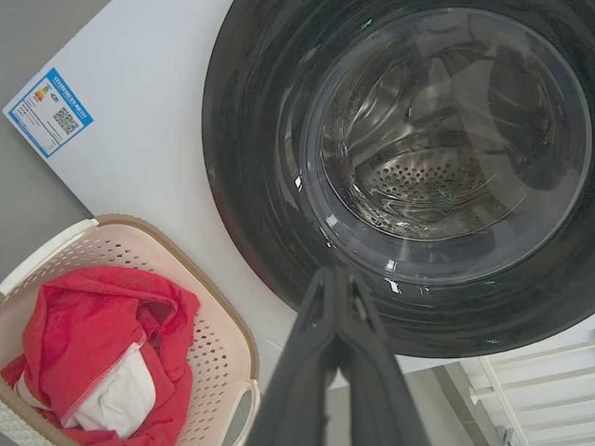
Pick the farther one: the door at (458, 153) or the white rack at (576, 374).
white rack
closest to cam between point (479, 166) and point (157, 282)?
point (479, 166)
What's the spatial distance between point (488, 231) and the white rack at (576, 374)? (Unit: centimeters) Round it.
136
